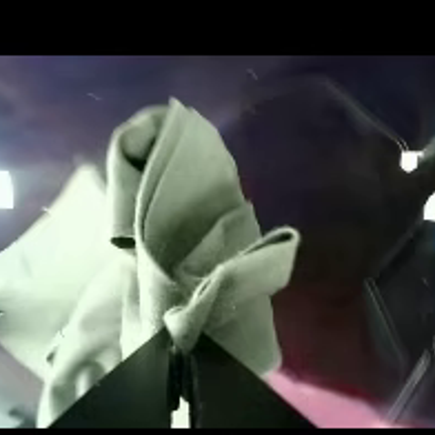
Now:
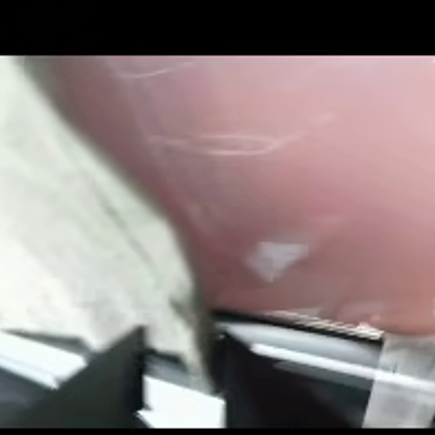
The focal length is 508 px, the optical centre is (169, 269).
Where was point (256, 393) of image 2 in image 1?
on the gripper
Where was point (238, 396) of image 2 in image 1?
on the gripper
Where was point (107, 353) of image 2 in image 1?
on the gripper
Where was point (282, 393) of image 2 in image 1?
on the gripper
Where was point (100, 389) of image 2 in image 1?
on the gripper
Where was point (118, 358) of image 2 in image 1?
on the gripper
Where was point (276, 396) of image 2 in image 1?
on the gripper
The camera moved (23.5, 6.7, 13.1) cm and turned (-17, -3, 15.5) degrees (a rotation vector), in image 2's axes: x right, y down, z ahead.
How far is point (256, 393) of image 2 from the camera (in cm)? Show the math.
Match in image 1: it moves with the camera, so can't triangulate
Depth by eye ≈ 13.9 cm
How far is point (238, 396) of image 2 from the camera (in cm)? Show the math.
Match in image 1: it moves with the camera, so can't triangulate
Depth by eye ≈ 15.8 cm
